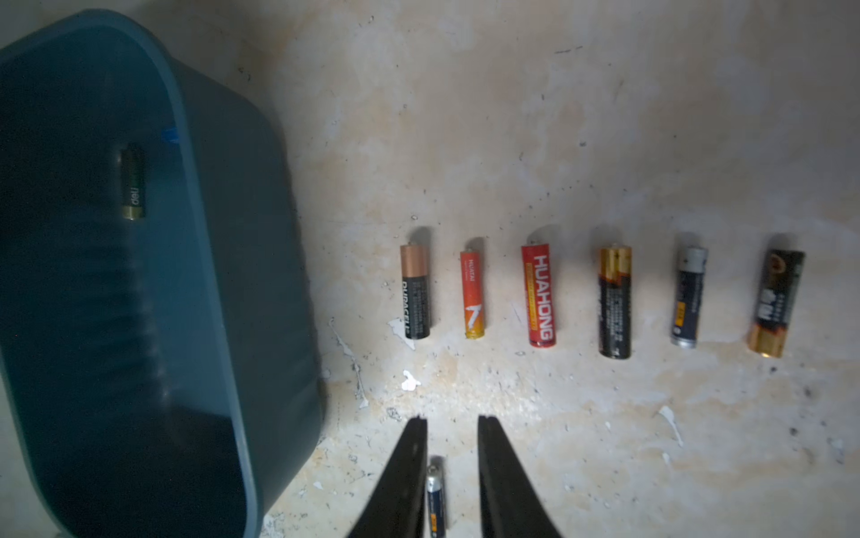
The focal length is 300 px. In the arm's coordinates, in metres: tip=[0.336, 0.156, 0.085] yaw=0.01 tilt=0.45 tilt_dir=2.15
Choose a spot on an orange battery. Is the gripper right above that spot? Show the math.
Orange battery: at (470, 258)
Where the gripper would land: (482, 351)
Error right in the image ≈ -0.006 m
Error up in the image ≈ 0.049 m
Image right, in the arm's axes = (cos(yaw), sin(yaw)) = (cos(0.01), sin(0.01)) = (1.000, 0.010)
Image up, in the arm's axes = (-sin(yaw), cos(yaw)) = (-0.010, 1.000)
Move = error right · image right + error up · image up = -0.006 · (1.000, 0.010) + 0.049 · (-0.010, 1.000) = (-0.006, 0.049) m
New position = tip + move = (0.336, 0.156) + (-0.006, 0.049) = (0.330, 0.205) m
Length of the move = √((-0.006)² + 0.049²) = 0.049 m
Lined up (within 0.02 m)? 0.049 ≥ 0.02, so no
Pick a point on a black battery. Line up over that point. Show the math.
Black battery: at (691, 256)
Where the gripper would land: (482, 351)
Error right in the image ≈ 0.092 m
Error up in the image ≈ 0.051 m
Image right, in the arm's axes = (cos(yaw), sin(yaw)) = (cos(0.01), sin(0.01)) = (1.000, 0.010)
Image up, in the arm's axes = (-sin(yaw), cos(yaw)) = (-0.010, 1.000)
Move = error right · image right + error up · image up = 0.092 · (1.000, 0.010) + 0.051 · (-0.010, 1.000) = (0.091, 0.052) m
New position = tip + move = (0.336, 0.156) + (0.091, 0.052) = (0.427, 0.208) m
Length of the move = √(0.091² + 0.052²) = 0.105 m
Lined up already (within 0.02 m)? 0.105 ≥ 0.02, so no
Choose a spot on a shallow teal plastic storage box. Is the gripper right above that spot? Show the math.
Shallow teal plastic storage box: at (159, 368)
Where the gripper would land: (482, 351)
Error right in the image ≈ -0.239 m
Error up in the image ≈ -0.034 m
Image right, in the arm's axes = (cos(yaw), sin(yaw)) = (cos(0.01), sin(0.01)) = (1.000, 0.010)
Image up, in the arm's axes = (-sin(yaw), cos(yaw)) = (-0.010, 1.000)
Move = error right · image right + error up · image up = -0.239 · (1.000, 0.010) + (-0.034) · (-0.010, 1.000) = (-0.239, -0.036) m
New position = tip + move = (0.336, 0.156) + (-0.239, -0.036) = (0.097, 0.120) m
Length of the move = √((-0.239)² + (-0.036)²) = 0.242 m
Lined up (within 0.02 m)? 0.242 ≥ 0.02, so no
